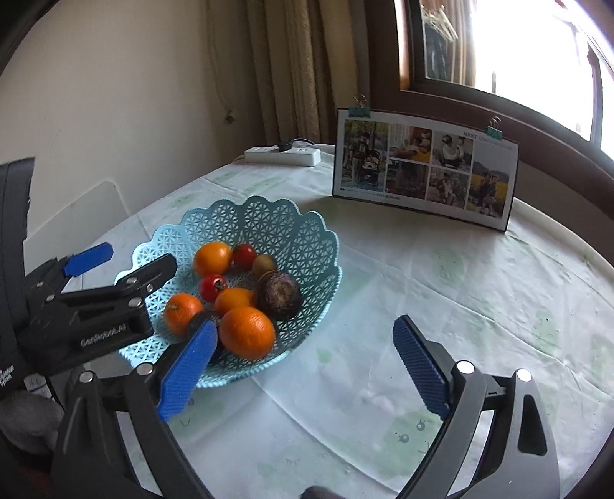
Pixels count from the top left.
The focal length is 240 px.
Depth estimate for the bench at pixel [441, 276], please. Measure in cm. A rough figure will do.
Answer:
22 cm.
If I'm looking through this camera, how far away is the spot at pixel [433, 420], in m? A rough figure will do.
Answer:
0.12 m.
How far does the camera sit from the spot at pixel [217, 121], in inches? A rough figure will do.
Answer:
28 in.
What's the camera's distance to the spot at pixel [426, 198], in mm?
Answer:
311 mm.
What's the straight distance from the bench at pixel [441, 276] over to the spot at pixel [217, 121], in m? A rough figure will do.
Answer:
0.84 m.
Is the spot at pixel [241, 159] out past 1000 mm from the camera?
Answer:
No.
